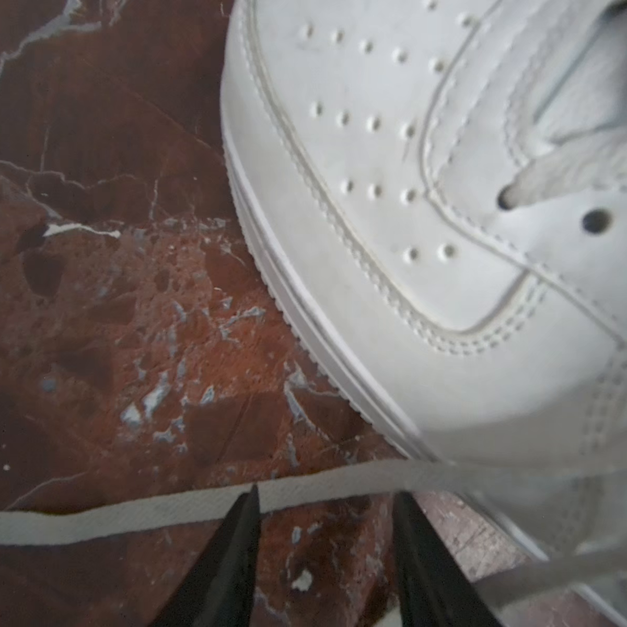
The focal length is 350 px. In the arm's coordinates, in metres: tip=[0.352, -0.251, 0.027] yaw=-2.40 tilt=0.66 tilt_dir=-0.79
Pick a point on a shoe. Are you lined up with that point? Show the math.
Shoe: at (531, 188)
Where the gripper would land if it went straight down: (324, 497)
Offset right in the picture: about 0.036 m
Offset up in the picture: about 0.061 m
Picture right, in the arm's axes = (cos(yaw), sin(yaw)) = (cos(-2.40), sin(-2.40)) = (-0.737, -0.675)
Picture up, in the arm's axes = (-sin(yaw), cos(yaw)) = (0.675, -0.737)
Move = offset right * picture right + offset up * picture up = 0.036 * (-0.737, -0.675) + 0.061 * (0.675, -0.737) = (0.015, -0.069) m
Target = tip + move = (0.352, -0.251) + (0.015, -0.069) = (0.367, -0.320) m
Length of the move = sqrt(0.015^2 + (-0.069)^2) = 0.071 m
Lined up (within 0.02 m)? 0.071 >= 0.02, so no
